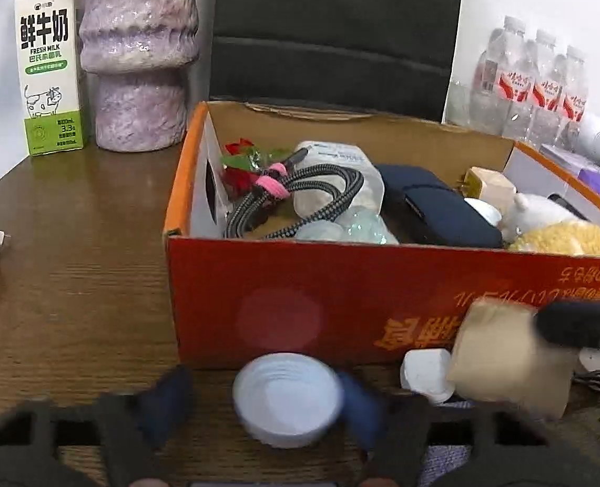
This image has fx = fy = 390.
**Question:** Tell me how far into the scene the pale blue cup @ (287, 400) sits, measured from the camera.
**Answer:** Approximately 5.4 inches.

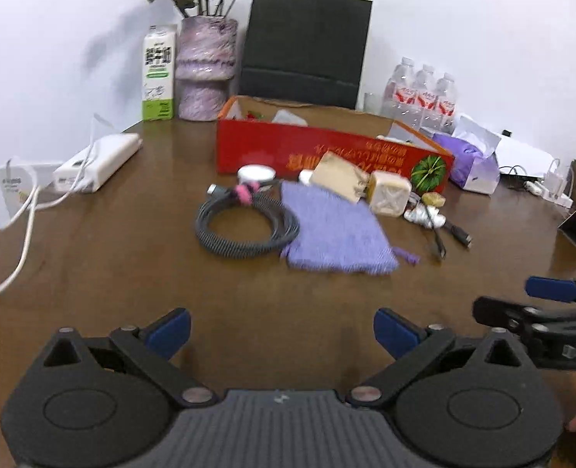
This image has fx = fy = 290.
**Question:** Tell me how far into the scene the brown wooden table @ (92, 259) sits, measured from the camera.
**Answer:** Approximately 7.4 inches.

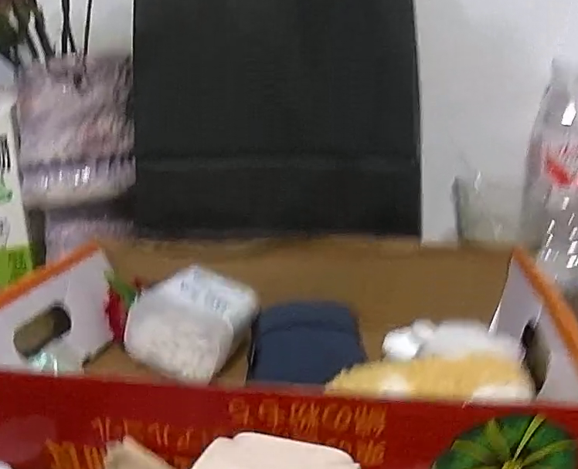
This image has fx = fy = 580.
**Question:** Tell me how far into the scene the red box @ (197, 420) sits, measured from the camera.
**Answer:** Approximately 8.1 inches.

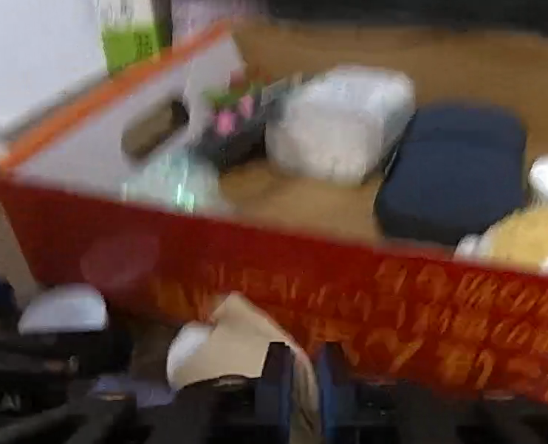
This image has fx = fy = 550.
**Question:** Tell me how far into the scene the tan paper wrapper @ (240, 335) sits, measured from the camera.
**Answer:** Approximately 6.7 inches.

